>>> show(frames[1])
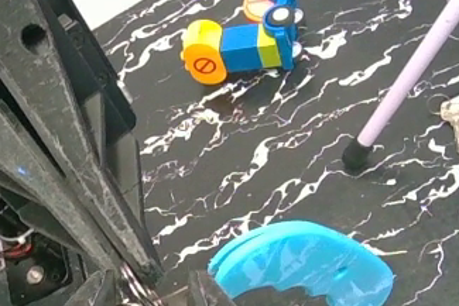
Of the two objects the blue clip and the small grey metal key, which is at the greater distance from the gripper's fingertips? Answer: The small grey metal key
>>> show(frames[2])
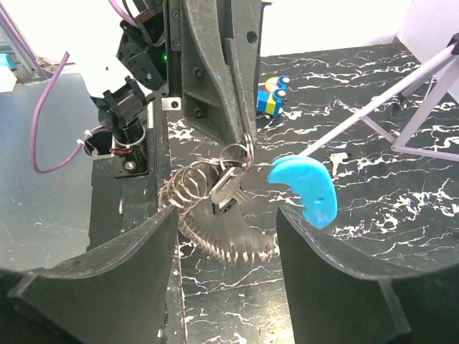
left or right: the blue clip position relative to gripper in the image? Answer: Right
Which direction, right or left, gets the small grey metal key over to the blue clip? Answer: Right
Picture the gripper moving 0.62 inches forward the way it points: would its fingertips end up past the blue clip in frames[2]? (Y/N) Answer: N
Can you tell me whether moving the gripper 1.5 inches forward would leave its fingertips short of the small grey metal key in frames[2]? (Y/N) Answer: N
